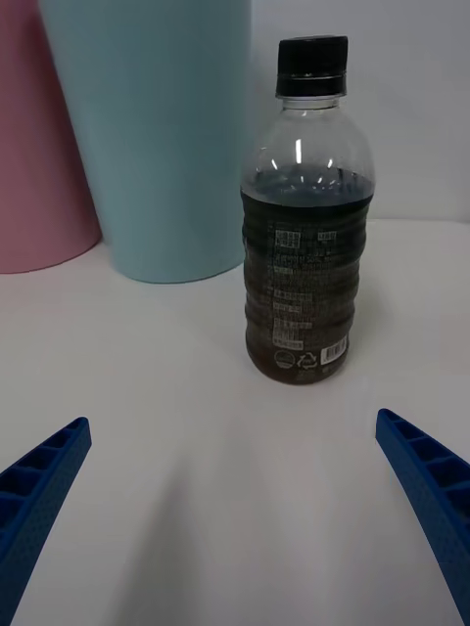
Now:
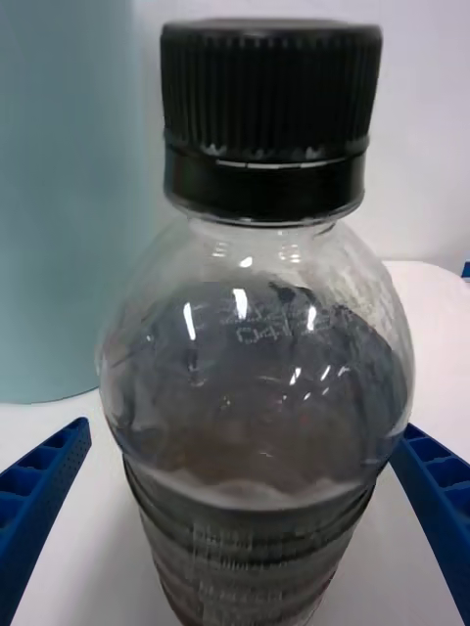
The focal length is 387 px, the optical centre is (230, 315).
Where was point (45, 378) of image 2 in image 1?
[176, 263]
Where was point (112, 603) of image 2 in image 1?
[217, 363]
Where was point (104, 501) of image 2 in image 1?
[211, 325]
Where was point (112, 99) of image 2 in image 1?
[235, 86]
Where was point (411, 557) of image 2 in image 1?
[403, 362]
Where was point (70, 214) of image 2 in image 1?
[206, 152]
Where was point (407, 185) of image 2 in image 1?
[443, 156]
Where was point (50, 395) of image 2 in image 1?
[176, 277]
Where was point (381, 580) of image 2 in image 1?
[380, 369]
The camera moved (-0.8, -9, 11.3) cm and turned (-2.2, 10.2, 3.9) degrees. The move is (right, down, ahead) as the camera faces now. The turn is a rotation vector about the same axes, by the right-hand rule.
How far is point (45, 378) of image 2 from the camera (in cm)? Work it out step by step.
Same point in image 1: (176, 263)
Lens distortion: small
With the camera's turn undone = (176, 263) rotated by (2.2, -10.2, -3.9) degrees = (98, 252)
Parallax in y = 252 - 378 = -126 px
Pixels from centre = 252 - 315 = -63 px
Depth = (focal length · move down - pixels from centre · move ahead) / parallax = (387 · (-9) - (-63) · 11.3) / (-126) = (-3483 - (-711.9)) / (-126) = -2771.1 / (-126) = 22.0 cm
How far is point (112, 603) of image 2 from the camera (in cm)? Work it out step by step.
Same point in image 1: (217, 363)
Lens distortion: too large to triangulate
Depth by eye ≈ 15.0 cm
